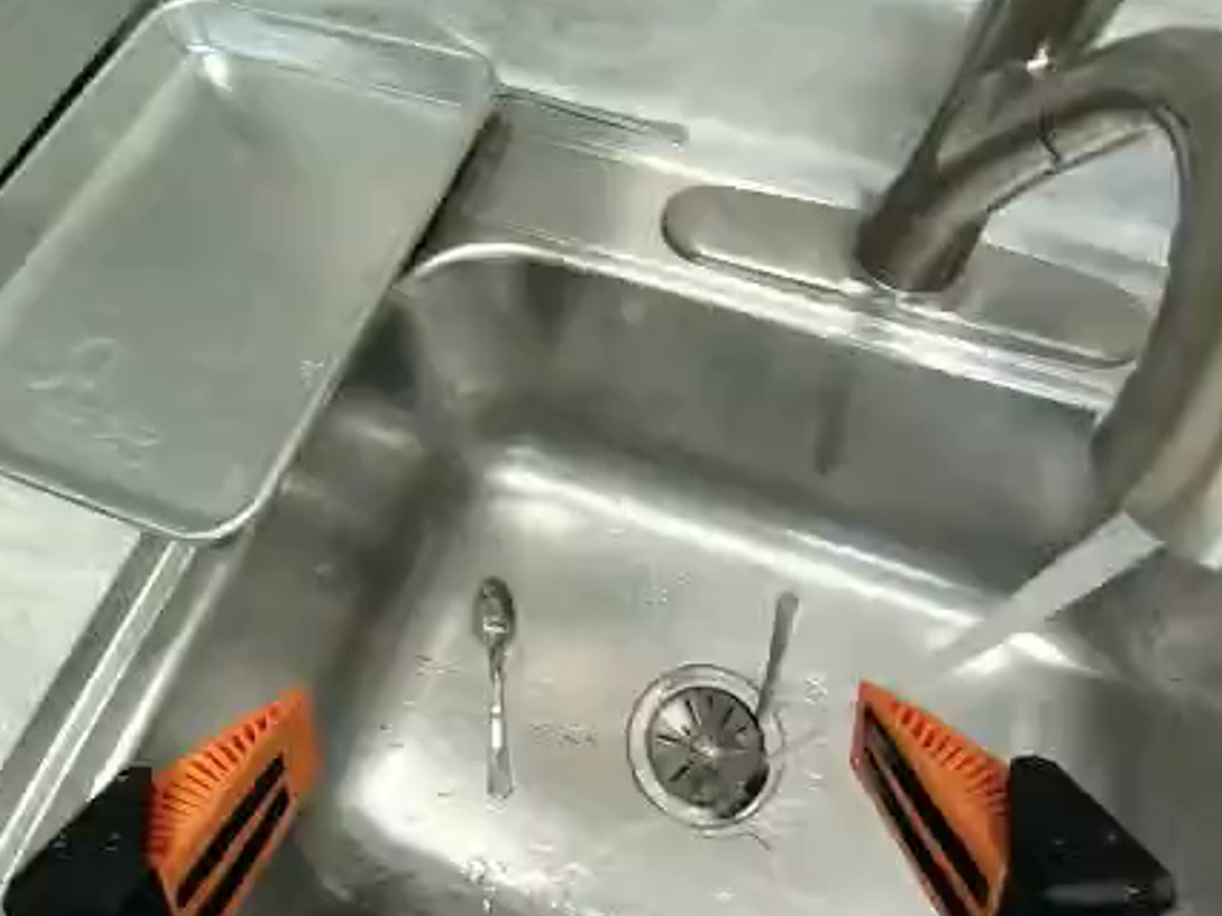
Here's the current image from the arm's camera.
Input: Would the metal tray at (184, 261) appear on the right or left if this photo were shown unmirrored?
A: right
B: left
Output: B
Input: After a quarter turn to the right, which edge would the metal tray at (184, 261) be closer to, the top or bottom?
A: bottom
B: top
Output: B
